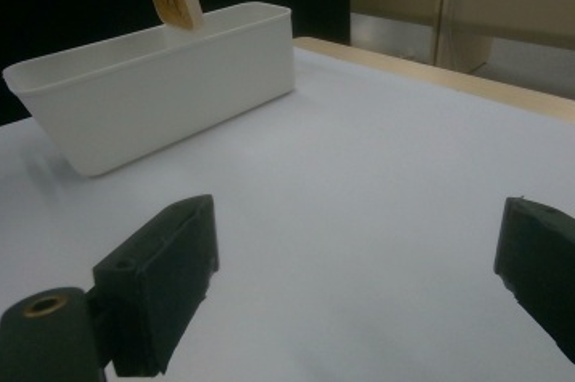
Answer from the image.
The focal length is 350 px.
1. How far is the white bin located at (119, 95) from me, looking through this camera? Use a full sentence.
The white bin located at (119, 95) has a depth from the camera of 313 millimetres.
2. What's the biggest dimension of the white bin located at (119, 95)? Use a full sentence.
At its longest, the white bin located at (119, 95) measures roughly 256 millimetres.
